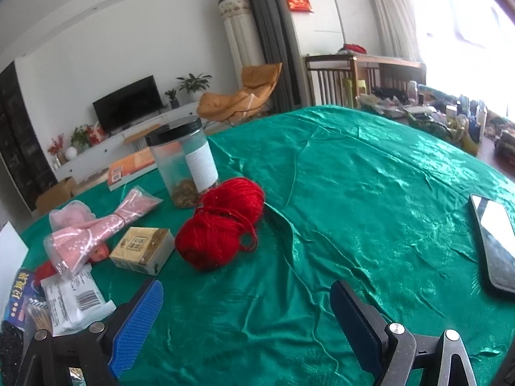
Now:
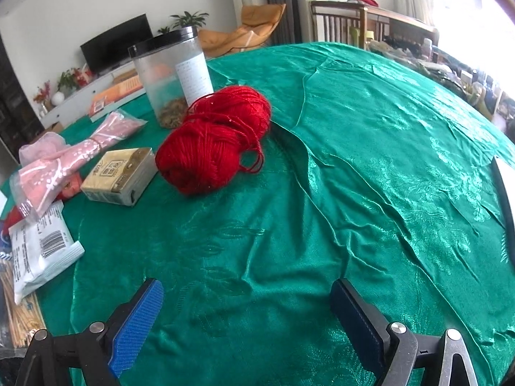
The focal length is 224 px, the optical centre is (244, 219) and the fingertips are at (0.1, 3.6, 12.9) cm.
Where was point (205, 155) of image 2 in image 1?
[212, 241]
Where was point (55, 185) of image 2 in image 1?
[87, 252]
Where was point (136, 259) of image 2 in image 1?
[161, 317]
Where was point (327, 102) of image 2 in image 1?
[314, 178]
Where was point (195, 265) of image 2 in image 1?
[208, 322]
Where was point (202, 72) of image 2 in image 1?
[207, 159]
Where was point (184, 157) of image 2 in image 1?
[197, 243]
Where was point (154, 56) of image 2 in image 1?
[167, 146]
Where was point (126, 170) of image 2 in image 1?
[150, 247]
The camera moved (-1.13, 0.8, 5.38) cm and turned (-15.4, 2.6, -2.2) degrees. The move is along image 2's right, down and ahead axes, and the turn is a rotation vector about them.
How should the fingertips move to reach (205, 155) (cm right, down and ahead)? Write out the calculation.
In image 1: (212, 241)
Lens distortion: too large to triangulate
Depth by eye ≈ 14.4 cm
Right of the camera ≈ -2.6 cm
Down from the camera ≈ -4.3 cm
Offset = (right, down, depth) - fingertips = (-2.6, -4.3, 14.4) - (0.1, 3.6, 12.9) = (-2.7, -7.9, 1.5) cm
Between the fingers? no
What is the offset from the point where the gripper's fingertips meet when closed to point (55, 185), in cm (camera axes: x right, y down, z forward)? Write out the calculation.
In image 1: (87, 252)
Lens distortion: too large to triangulate
Depth by eye ≈ 17.2 cm
Right of the camera ≈ -20.1 cm
Down from the camera ≈ -3.5 cm
Offset = (right, down, depth) - fingertips = (-20.1, -3.5, 17.2) - (0.1, 3.6, 12.9) = (-20.2, -7.1, 4.3) cm
Between the fingers? no
